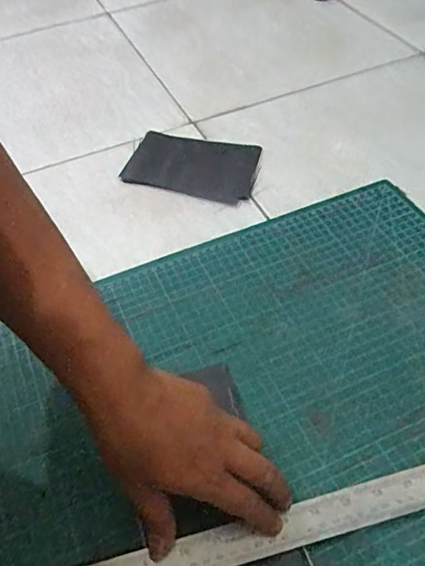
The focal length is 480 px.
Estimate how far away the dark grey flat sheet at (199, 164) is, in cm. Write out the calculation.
Opposite edges: (133, 152), (256, 178)
Real span ≈ 16.4 cm
Span in the image = √((256 - 133)² + (178 - 152)²) = 126 px
Distance = focal length · real span / span in the image = 480 · 16.4 / 126 = 62.5 cm
